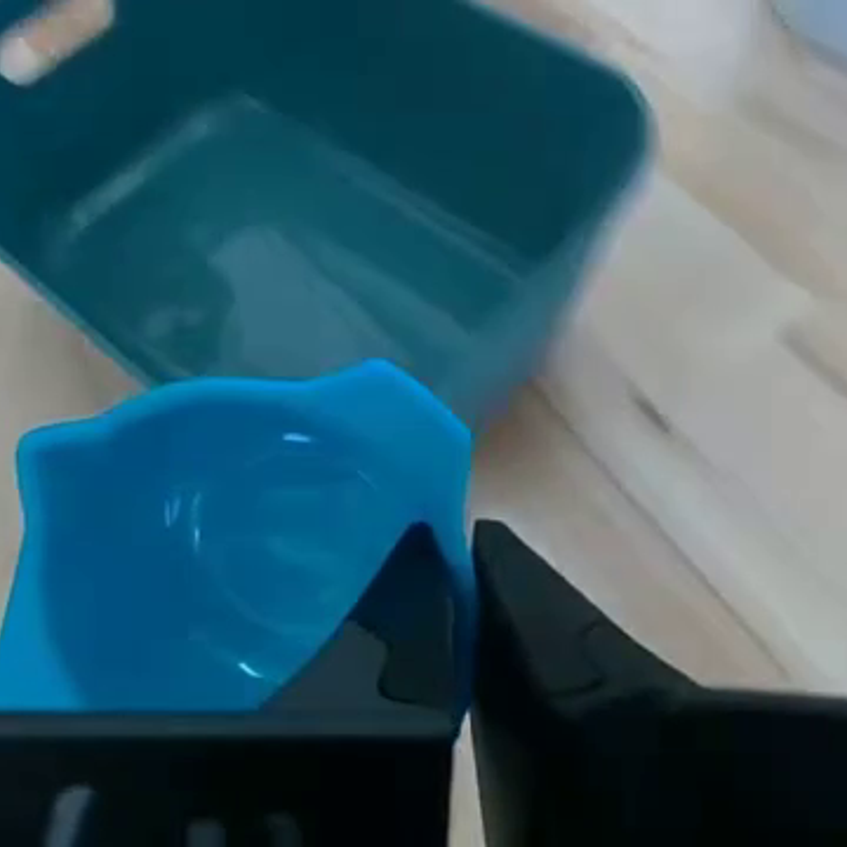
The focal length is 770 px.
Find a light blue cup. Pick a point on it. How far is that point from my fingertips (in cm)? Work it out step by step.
Where the fingertips would meet: pixel (442, 560), depth ≈ 10.9 cm
Light blue cup: pixel (224, 502), depth ≈ 11.4 cm
Ahead = object depth − fingertip depth = 11.4 − 10.9 = 0.5 cm
Right of the fingertips ≈ -3.2 cm
Down from the fingertips ≈ -0.8 cm
Distance = √(ahead² + right² + down²) = √(0.5² + (-3.2)² + (-0.8)²) = 3.3 cm
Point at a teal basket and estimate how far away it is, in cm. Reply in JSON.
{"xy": [297, 187], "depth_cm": 29.7}
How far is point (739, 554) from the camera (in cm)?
22.4
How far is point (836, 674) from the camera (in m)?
0.205
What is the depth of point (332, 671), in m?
0.065
